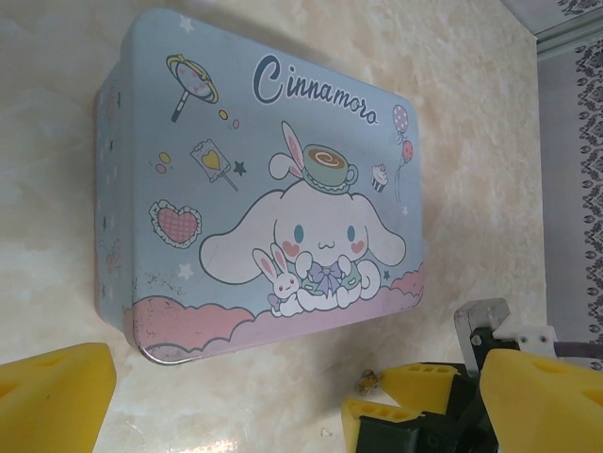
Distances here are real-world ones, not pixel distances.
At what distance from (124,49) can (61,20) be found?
78mm

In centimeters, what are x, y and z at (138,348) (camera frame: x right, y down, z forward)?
(-5.2, 4.0, 12.3)

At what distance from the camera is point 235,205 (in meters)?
0.149

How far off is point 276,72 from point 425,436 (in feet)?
0.681

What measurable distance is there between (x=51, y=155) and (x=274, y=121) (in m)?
0.107

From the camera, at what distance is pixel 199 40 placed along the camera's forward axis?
14.1cm

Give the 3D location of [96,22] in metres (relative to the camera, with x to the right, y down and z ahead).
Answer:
(-0.102, -0.106, 0.188)

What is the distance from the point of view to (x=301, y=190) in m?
0.171

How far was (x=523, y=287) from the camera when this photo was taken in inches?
20.73

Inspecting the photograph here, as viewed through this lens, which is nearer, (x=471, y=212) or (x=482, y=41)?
(x=471, y=212)

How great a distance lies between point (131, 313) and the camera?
124 mm

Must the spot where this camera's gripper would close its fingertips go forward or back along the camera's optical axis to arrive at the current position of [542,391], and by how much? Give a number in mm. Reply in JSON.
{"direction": "back", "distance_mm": 21}

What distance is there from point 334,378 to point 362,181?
0.162m

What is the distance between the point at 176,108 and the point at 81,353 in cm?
8.9

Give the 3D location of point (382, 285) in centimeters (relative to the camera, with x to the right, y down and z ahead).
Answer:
(4.9, 3.1, 20.7)

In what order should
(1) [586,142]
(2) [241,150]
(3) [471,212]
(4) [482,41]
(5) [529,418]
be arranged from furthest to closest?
1. (1) [586,142]
2. (4) [482,41]
3. (3) [471,212]
4. (2) [241,150]
5. (5) [529,418]

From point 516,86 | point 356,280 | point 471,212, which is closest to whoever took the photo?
point 356,280

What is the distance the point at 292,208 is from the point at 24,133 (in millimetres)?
127

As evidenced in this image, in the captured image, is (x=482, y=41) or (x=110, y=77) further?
(x=482, y=41)

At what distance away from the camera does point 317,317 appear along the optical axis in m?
0.174

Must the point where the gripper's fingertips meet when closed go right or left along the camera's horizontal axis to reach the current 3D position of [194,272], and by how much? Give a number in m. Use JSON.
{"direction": "left", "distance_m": 0.038}

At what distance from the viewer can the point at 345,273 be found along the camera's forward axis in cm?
18.7

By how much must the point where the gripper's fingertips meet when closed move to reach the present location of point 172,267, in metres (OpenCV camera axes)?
(-0.044, -0.021, 0.038)

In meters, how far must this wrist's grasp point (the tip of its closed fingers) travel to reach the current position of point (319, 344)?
0.188

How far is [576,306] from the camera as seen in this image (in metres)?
0.613

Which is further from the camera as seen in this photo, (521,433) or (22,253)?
(22,253)

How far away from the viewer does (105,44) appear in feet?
0.625
